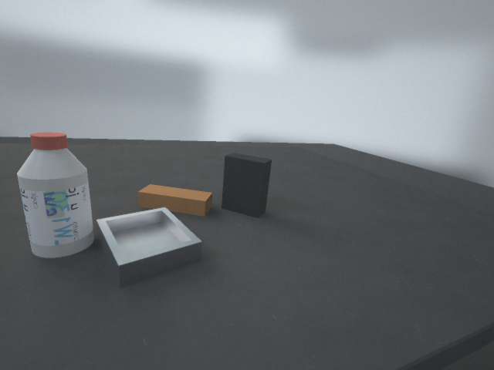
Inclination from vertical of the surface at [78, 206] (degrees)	0
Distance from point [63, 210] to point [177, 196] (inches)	6
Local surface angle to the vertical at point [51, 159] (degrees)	35
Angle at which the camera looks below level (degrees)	18
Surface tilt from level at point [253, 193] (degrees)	90
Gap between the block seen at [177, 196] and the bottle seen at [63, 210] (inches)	4
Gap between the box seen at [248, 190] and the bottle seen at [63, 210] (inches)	8
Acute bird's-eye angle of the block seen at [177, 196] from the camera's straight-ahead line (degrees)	83
